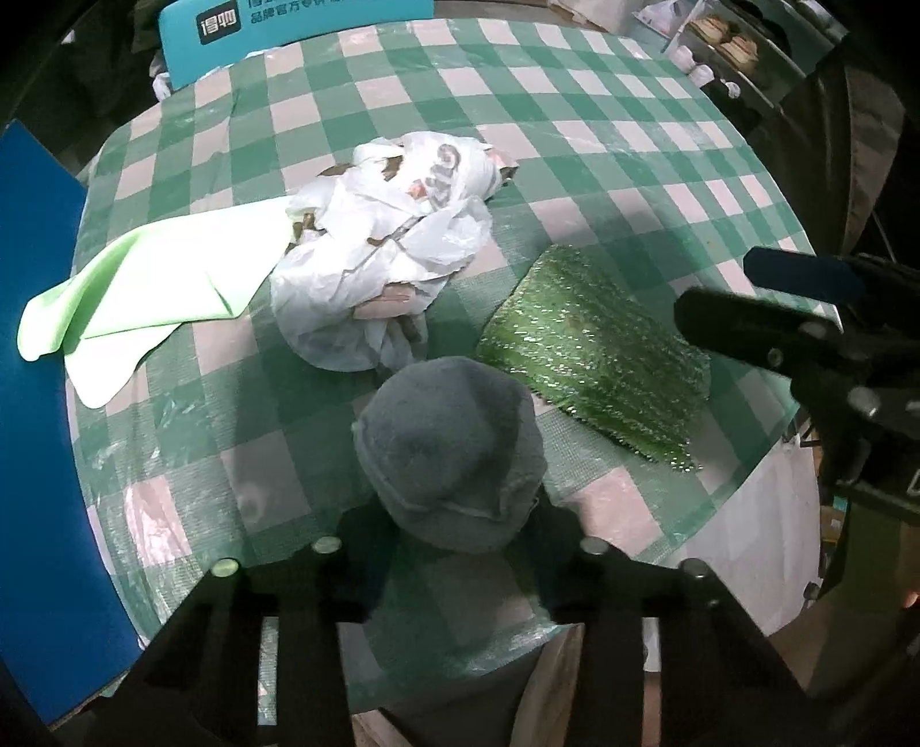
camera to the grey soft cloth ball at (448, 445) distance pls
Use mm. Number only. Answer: 85
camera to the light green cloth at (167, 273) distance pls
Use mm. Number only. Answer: 118
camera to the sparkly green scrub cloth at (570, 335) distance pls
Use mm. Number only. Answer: 140
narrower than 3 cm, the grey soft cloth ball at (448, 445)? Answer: No
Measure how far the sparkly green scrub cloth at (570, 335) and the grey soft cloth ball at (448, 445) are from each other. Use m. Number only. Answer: 0.081
